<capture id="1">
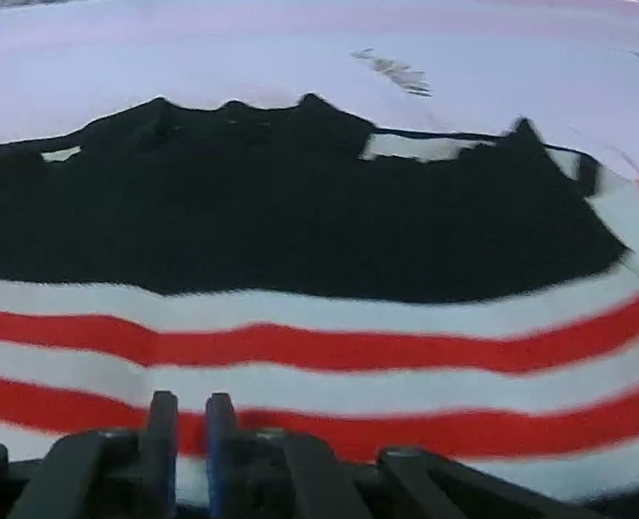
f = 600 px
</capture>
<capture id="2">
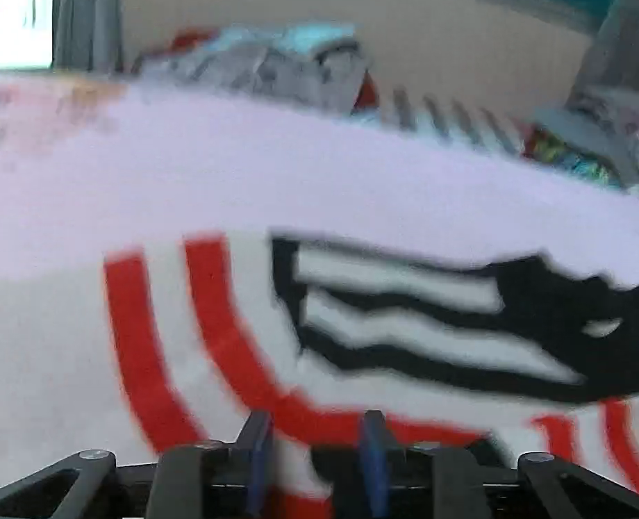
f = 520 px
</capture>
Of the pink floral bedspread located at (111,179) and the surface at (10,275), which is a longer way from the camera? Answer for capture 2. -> The pink floral bedspread located at (111,179).
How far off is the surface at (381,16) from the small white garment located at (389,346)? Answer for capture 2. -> Around 161.7 cm.
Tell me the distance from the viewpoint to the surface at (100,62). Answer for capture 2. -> Around 161.7 cm.
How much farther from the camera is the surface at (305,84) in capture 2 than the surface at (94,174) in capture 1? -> 94.7 cm.
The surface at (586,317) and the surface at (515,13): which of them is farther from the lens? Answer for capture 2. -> The surface at (515,13).
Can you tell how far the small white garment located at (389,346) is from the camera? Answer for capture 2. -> Around 22.6 cm.
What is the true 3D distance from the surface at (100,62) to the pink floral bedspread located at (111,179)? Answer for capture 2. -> Around 159.2 cm.
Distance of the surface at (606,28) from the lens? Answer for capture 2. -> Around 149.9 cm.
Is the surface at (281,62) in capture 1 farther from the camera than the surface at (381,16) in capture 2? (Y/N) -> N.
